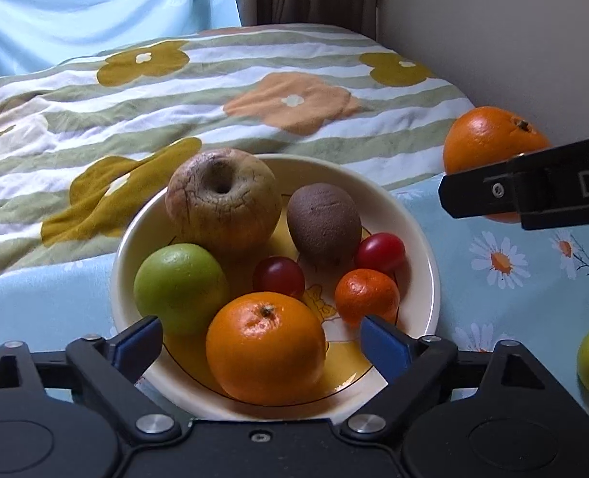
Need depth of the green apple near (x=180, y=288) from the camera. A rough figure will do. Maybe 7 in.
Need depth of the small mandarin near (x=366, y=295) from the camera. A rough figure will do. Maybe 8 in.
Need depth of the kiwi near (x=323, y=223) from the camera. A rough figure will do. Maybe 9 in.
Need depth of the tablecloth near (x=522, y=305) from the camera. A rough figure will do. Maybe 9 in.
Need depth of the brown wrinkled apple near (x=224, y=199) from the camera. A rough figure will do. Maybe 8 in.
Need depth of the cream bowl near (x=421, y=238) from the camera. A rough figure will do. Maybe 9 in.
